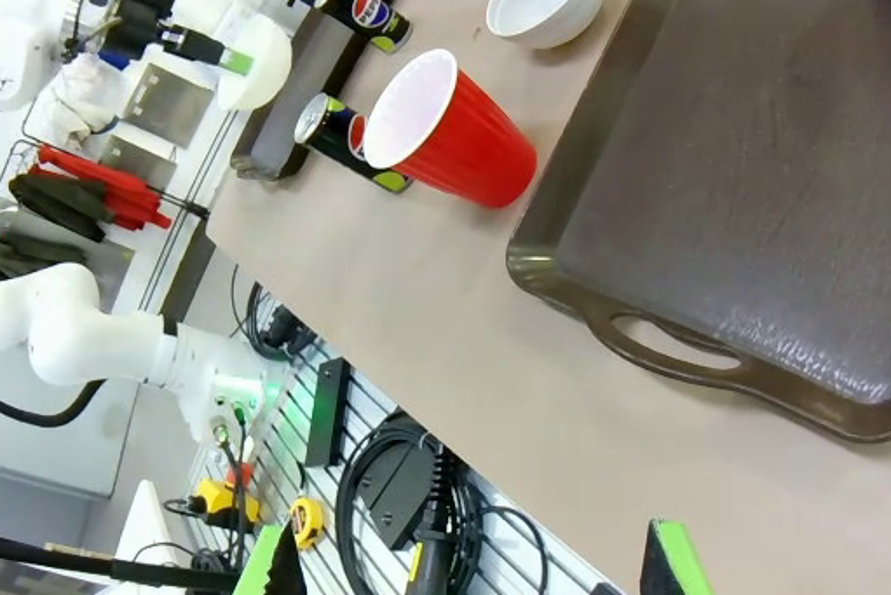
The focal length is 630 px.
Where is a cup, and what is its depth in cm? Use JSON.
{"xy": [438, 128], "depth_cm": 39.6}
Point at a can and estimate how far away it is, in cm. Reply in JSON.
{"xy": [344, 0], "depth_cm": 65.4}
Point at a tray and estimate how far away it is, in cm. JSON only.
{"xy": [766, 189], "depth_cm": 31.9}
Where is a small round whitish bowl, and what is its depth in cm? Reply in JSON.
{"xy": [562, 14], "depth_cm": 43.6}
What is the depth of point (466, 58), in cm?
59.3
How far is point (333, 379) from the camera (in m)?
0.86
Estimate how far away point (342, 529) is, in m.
0.74
